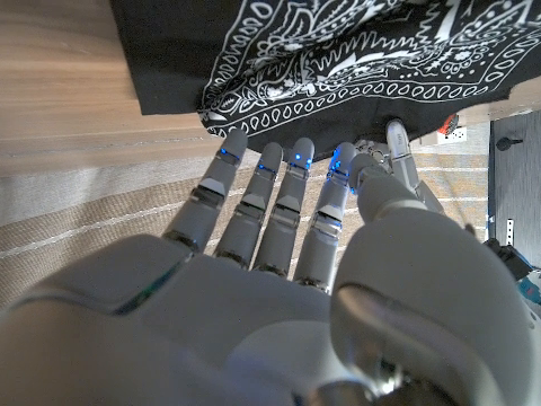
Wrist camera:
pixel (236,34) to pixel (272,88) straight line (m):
0.046
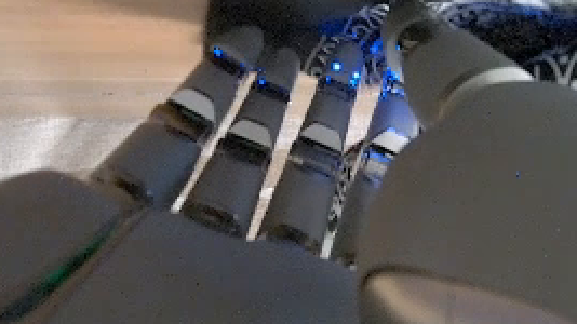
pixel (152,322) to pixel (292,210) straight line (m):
0.052
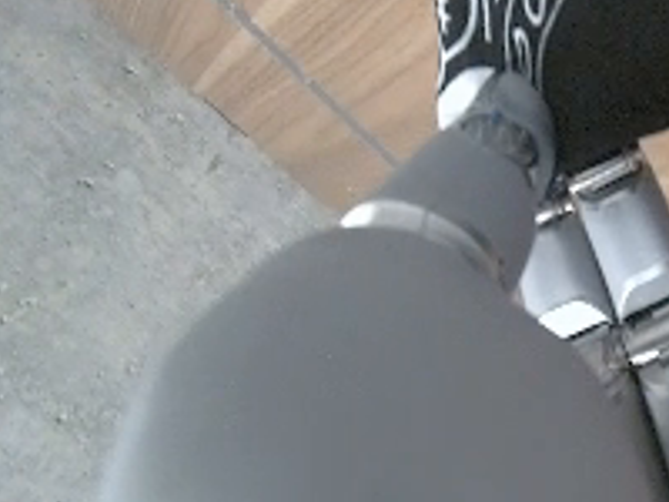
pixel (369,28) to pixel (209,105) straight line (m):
0.338
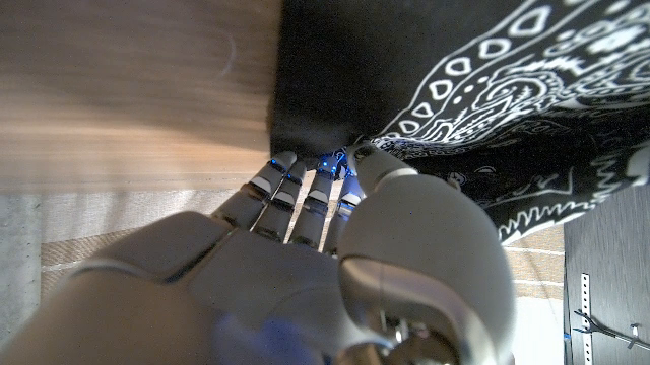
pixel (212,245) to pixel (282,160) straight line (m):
0.069
